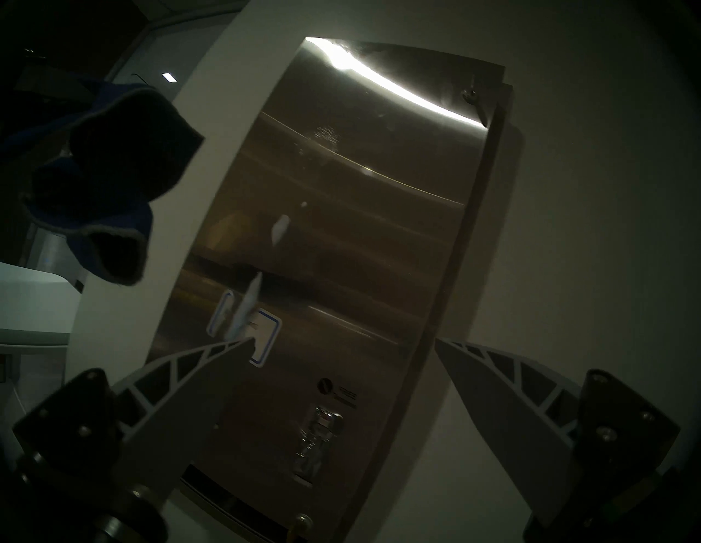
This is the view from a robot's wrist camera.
Give me the direct distance from the panel near 342,228 to pixel 576,116.
It's about 38.5 centimetres.
Compute the norm of the vector from pixel 199,342 to pixel 271,289.
roughly 11.3 centimetres
Compared to pixel 365,79, how much farther from the lens is pixel 229,44?
Estimated 16.5 centimetres.
Calculate the distance from pixel 229,44 to pixel 365,79.
roughly 40.4 centimetres
What's the distance to the panel near 342,228 from the camera position?
Roughly 29.5 centimetres.
Distance of pixel 384,334 relative to pixel 278,268?
~13.8 centimetres
